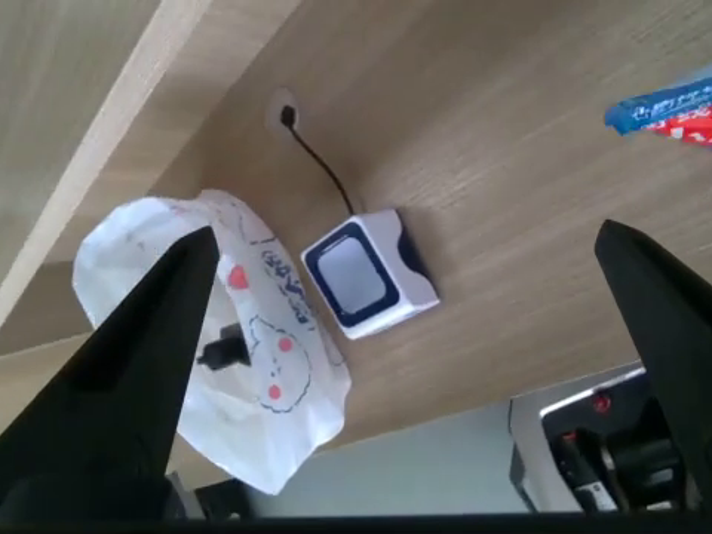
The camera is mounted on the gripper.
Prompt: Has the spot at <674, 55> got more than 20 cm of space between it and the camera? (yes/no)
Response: yes

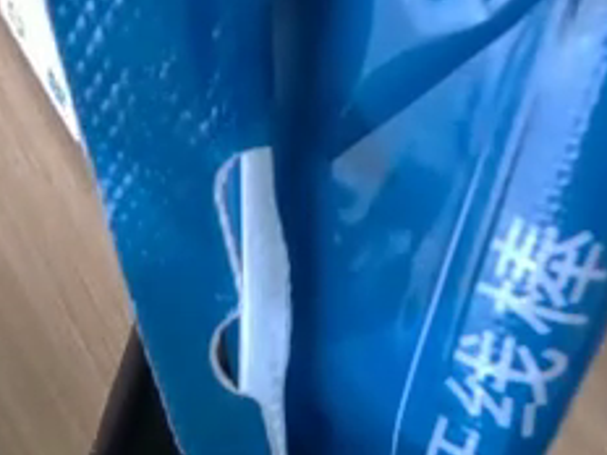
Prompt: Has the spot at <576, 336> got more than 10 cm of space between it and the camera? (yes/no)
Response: no

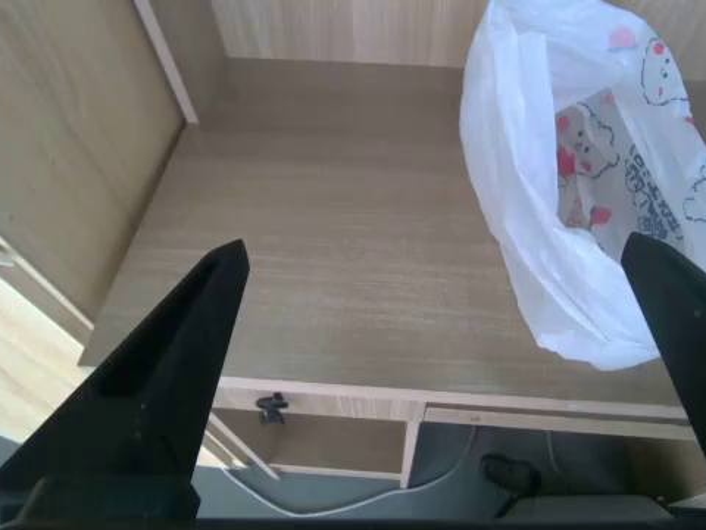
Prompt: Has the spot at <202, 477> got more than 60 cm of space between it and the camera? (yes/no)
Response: yes

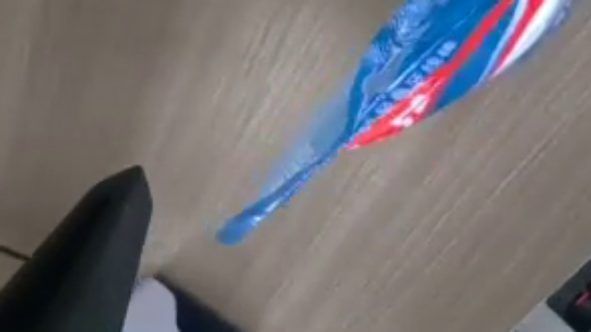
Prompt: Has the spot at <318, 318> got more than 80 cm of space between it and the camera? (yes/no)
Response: no

